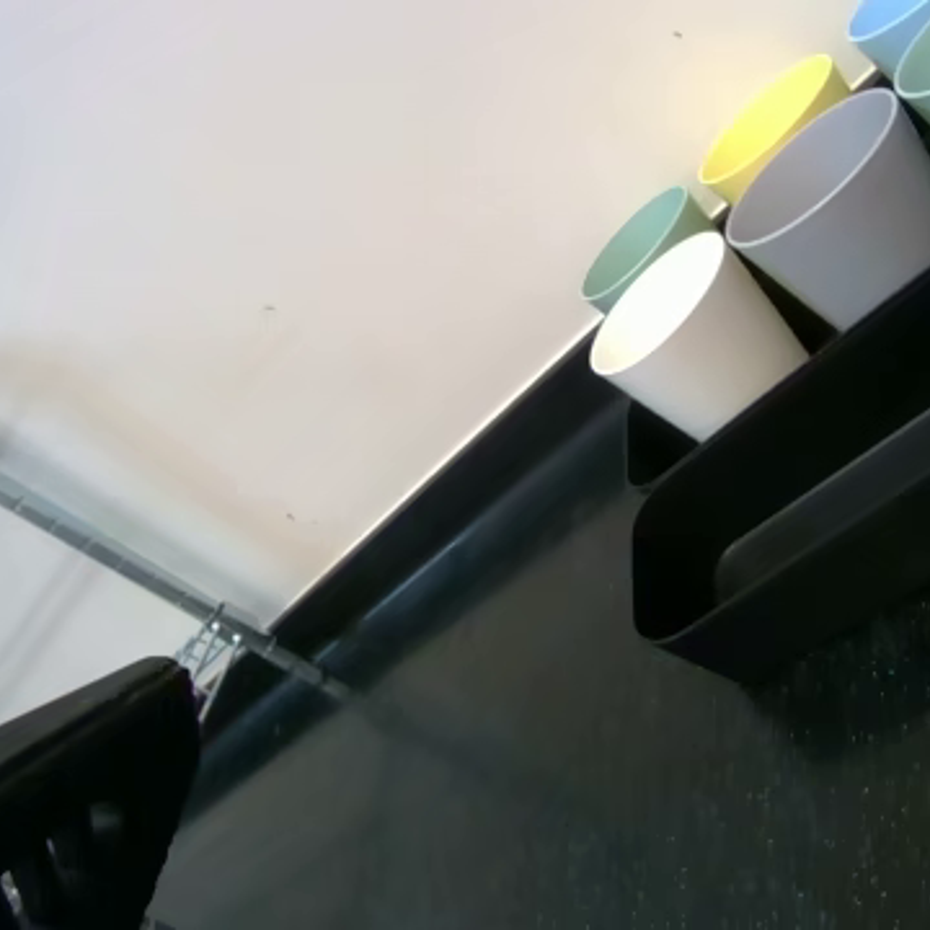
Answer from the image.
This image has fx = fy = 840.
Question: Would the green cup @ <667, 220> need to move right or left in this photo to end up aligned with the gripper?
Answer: left

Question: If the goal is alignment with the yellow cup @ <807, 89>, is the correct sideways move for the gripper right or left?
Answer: right

